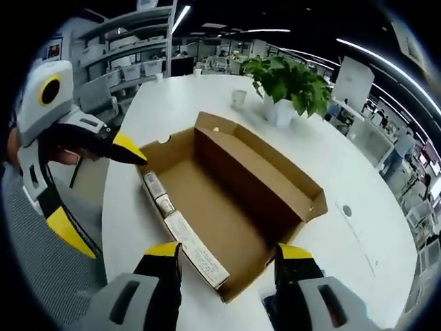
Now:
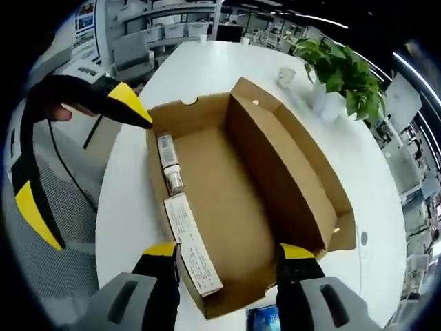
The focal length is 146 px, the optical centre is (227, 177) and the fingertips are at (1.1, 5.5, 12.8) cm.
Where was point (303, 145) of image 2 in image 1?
[264, 153]
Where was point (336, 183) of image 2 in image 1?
[300, 173]
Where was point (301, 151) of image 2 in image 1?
[263, 158]
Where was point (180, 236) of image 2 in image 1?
[184, 243]
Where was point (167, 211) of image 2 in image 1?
[168, 226]
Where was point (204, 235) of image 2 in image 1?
[203, 239]
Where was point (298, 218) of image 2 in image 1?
[276, 210]
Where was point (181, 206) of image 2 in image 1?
[179, 221]
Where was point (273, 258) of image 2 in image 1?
[267, 247]
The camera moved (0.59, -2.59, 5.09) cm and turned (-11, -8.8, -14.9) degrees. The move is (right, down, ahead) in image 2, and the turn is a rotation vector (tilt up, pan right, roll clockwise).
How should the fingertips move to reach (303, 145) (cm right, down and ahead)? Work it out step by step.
Same point in image 1: (264, 153)
Lens distortion: too large to triangulate
Depth ≈ 28.5 cm
Right of the camera ≈ 16.6 cm
Down from the camera ≈ -7.1 cm
From the fingertips = (right, down, depth) - fingertips = (16.6, -7.1, 28.5) - (1.1, 5.5, 12.8) = (15.5, -12.6, 15.7) cm
Is that point where the fingertips would close? no
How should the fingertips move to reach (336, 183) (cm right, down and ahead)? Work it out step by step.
Same point in image 1: (300, 173)
Lens distortion: too large to triangulate
Depth ≈ 23.0 cm
Right of the camera ≈ 21.5 cm
Down from the camera ≈ 1.1 cm
From the fingertips = (right, down, depth) - fingertips = (21.5, 1.1, 23.0) - (1.1, 5.5, 12.8) = (20.4, -4.4, 10.2) cm
Is that point where the fingertips would close? no
